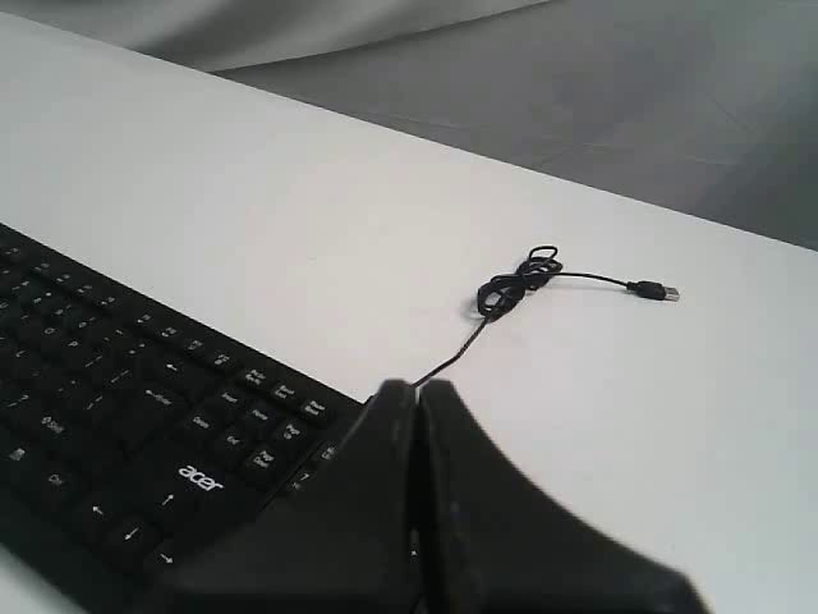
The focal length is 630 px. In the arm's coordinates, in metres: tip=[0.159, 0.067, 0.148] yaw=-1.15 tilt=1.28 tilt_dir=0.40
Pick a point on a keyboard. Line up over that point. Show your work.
Keyboard: pixel (151, 431)
Spot straight below the gripper: below the picture
Gap right in the picture ≈ -0.104 m
Gap up in the picture ≈ 0.119 m
Picture right, in the arm's axes = (cos(yaw), sin(yaw)) = (cos(-1.15), sin(-1.15)) = (0.408, -0.913)
Picture up, in the arm's axes = (-sin(yaw), cos(yaw)) = (0.913, 0.408)
Move = gap right · picture right + gap up · picture up = -0.104 · (0.408, -0.913) + 0.119 · (0.913, 0.408) = (0.066, 0.144) m
Goal = tip + move = (0.159, 0.067) + (0.066, 0.144) = (0.225, 0.211) m
Length of the move = √(0.066² + 0.144²) = 0.158 m
Lined up already (within 0.02 m)? 0.158 ≥ 0.02, so no
